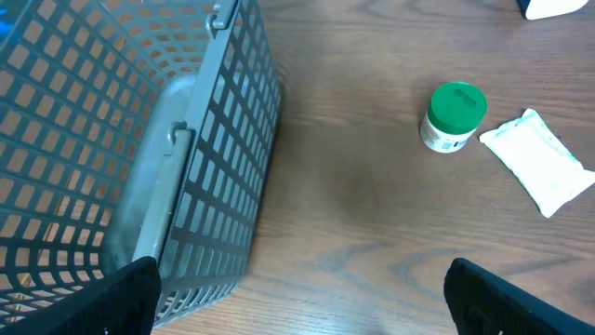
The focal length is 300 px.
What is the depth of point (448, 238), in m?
0.396
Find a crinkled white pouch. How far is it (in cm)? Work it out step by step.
Pixel: (554, 178)
Endpoints: (517, 176), (558, 140)
Apparent size = √((558 − 517)² + (176 − 140)²) = 55 px
True size ≈ 7.6 cm
Distance from the camera = focal length × true size / apparent size = 300 × 7.6 / 55 = 41.5 cm
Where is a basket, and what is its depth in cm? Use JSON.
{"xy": [141, 93], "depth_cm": 49.9}
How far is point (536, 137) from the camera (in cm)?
41.1
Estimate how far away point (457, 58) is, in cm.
48.2
